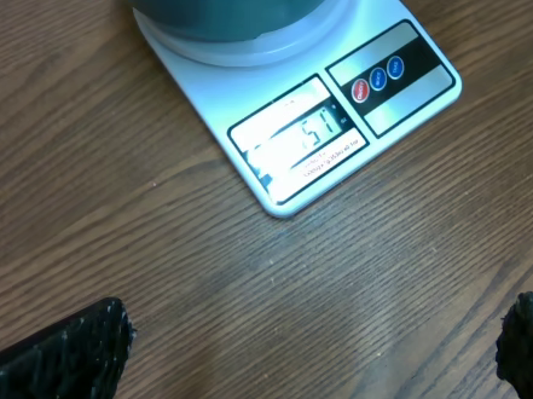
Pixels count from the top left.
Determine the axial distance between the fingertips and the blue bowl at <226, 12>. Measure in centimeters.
12.9 cm

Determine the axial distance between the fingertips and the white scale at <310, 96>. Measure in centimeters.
17.0 cm

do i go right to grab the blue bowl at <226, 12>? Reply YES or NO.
NO

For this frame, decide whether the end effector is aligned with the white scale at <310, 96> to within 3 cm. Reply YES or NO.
YES

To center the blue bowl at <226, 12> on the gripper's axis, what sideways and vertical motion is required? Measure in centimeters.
left 4.5 cm and up 6.3 cm

